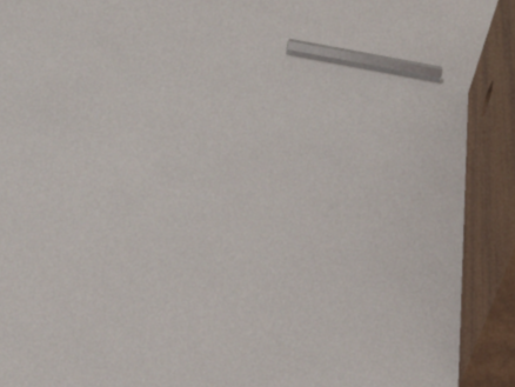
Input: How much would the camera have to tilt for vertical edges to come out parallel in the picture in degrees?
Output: 32°
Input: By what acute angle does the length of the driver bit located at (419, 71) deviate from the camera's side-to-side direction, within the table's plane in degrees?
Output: 6°
